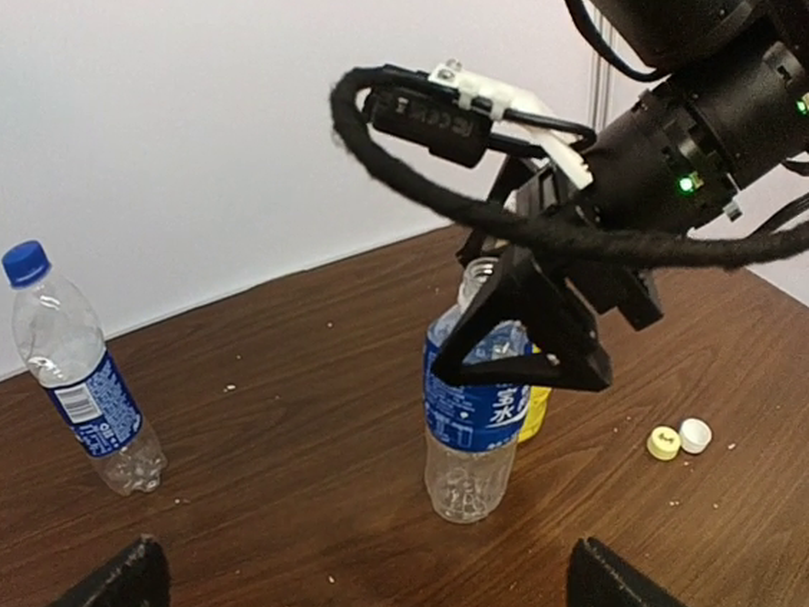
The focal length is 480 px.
Query: Which has less clearance from the photo's top edge, the yellow cap @ (663, 442) or the blue-capped bottle @ (58, 335)?
Result: The blue-capped bottle.
Query: If each object's y is its pixel distance from the top edge of the image, which is farther from zero, the yellow cap @ (663, 442) or the blue-capped bottle @ (58, 335)?
Result: The yellow cap.
Query: Panning which way, right or left, would bring the yellow cap @ (663, 442) through the centre of the view before it exits?
Result: Right.
Query: Which way, right or left in the image, would the blue-capped bottle @ (58, 335) be shoved if the yellow cap @ (663, 442) were pushed straight into it?
Result: Left.
